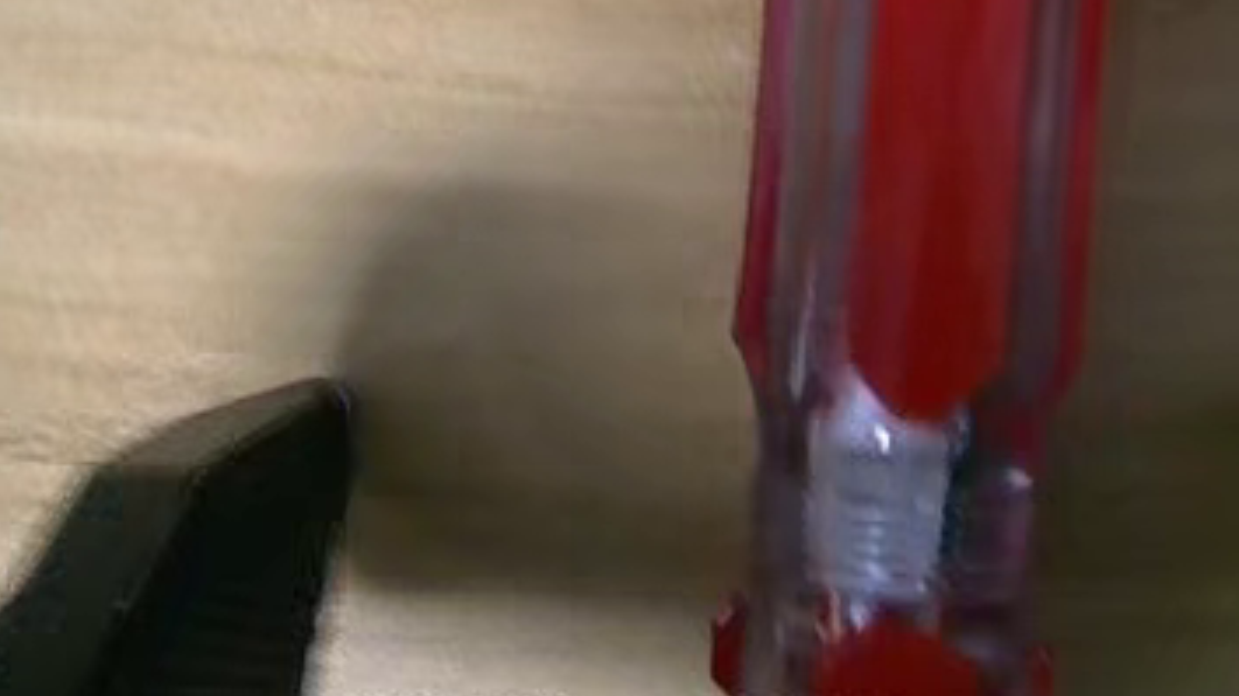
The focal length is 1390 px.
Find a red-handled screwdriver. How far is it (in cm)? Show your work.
Location: (932, 120)
Edge pixels: (740, 281), (1082, 307)
Span in pixels = √((1082 − 740)² + (307 − 281)²) = 343 px
Real span ≈ 2.3 cm
Depth = focal length × real span / span in pixels = 1390 × 2.3 / 343 = 9.3 cm
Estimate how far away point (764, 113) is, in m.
0.094
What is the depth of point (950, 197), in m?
0.086
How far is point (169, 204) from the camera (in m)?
0.107
